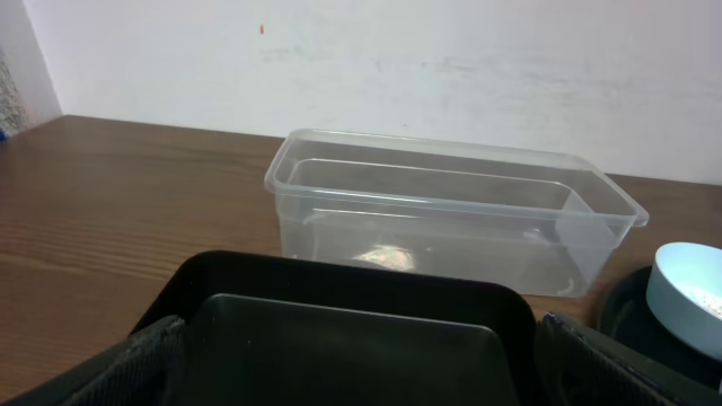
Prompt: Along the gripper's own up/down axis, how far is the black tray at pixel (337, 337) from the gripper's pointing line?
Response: down: 0.146 m

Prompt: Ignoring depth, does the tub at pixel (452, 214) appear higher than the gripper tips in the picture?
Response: yes

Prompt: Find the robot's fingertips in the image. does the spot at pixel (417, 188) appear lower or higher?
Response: higher

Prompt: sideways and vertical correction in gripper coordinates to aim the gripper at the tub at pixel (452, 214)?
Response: right: 0.071 m, then down: 0.065 m

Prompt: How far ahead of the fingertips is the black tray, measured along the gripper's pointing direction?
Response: 0.138 m

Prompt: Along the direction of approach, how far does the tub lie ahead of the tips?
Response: 0.189 m

